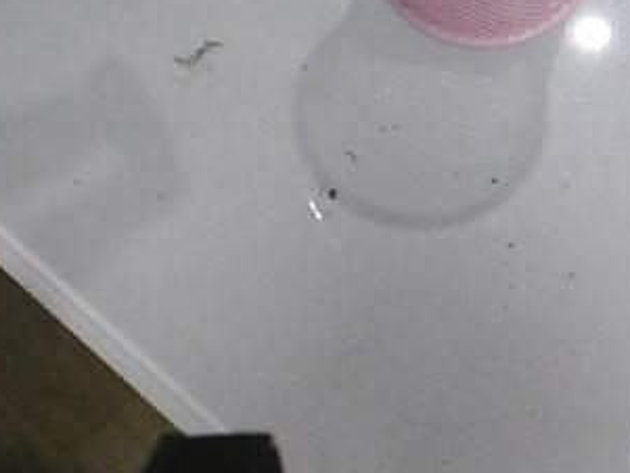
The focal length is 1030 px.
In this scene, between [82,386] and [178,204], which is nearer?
[178,204]

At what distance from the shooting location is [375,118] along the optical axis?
14.98 inches

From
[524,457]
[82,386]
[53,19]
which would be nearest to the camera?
[524,457]

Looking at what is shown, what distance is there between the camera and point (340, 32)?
0.39m

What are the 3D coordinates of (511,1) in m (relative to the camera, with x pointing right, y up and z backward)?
(0.069, 0.083, -0.359)

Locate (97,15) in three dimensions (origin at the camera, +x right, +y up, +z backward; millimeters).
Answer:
(-81, 83, -403)

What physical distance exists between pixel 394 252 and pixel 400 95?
0.06 meters

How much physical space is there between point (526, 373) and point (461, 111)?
0.10m

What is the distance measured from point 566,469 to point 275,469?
247mm

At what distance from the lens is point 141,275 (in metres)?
0.37

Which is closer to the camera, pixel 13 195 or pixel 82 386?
pixel 13 195

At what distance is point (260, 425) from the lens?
1.131 ft

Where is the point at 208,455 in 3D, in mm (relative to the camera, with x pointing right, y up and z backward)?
(-10, -22, -105)

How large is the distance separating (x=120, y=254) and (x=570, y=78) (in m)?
0.18

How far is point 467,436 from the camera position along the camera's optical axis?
33.8 cm

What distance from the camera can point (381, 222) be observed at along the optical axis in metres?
0.37

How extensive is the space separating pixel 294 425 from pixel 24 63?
0.17 metres

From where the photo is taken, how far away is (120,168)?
38.1 centimetres

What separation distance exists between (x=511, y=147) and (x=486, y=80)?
2.9cm

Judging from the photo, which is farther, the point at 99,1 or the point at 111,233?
the point at 99,1

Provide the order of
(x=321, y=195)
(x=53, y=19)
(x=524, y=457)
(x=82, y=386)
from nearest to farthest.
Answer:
(x=524, y=457) → (x=321, y=195) → (x=53, y=19) → (x=82, y=386)

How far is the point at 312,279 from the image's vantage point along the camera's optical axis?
361 millimetres

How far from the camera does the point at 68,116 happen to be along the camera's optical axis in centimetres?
38.9
